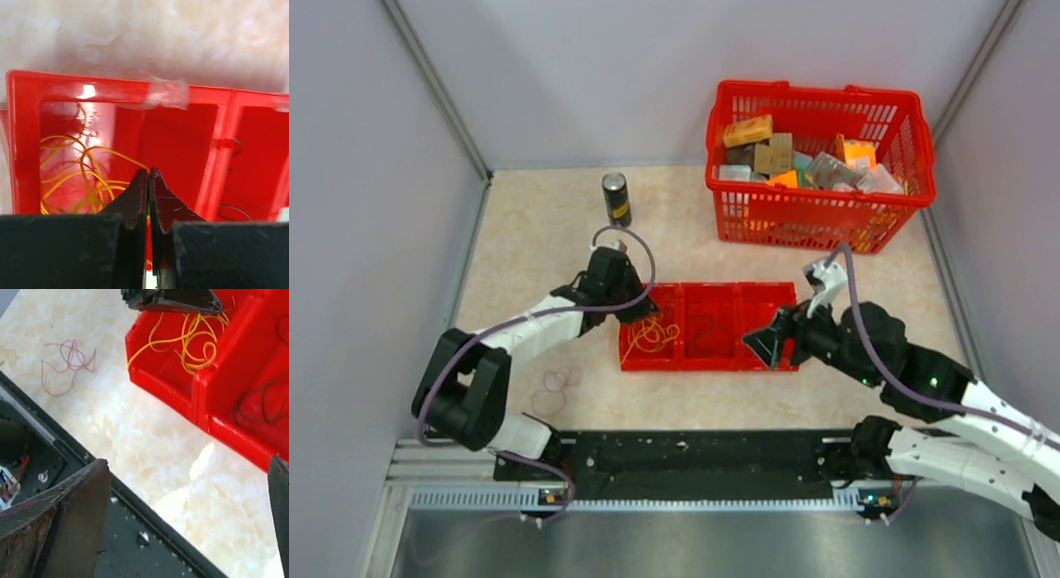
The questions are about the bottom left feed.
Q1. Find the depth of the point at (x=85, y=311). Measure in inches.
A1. about 23.6 inches

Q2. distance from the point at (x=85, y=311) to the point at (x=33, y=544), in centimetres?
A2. about 56.7 centimetres

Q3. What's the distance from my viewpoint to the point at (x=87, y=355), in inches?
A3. about 22.3 inches

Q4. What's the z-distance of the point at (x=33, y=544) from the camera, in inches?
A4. about 3.2 inches

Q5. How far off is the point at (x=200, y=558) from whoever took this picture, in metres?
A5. about 0.391 metres

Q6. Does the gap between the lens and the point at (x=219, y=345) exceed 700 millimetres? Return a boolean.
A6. false

